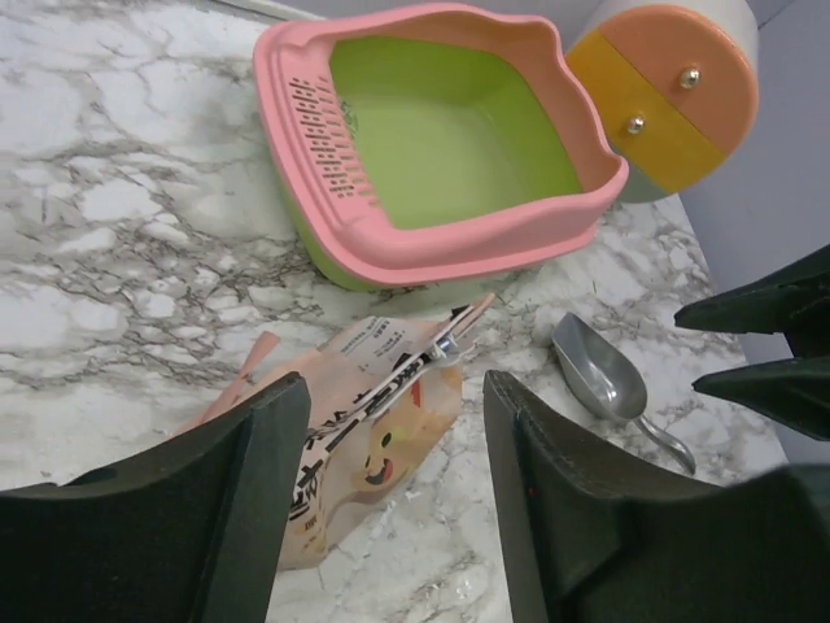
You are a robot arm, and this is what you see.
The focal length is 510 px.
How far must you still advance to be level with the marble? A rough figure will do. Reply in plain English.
Along the tool axis, the marble sits beyond the tool tip by 230 millimeters.
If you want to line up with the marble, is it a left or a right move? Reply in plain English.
In this image, the marble sits on the gripper's left.
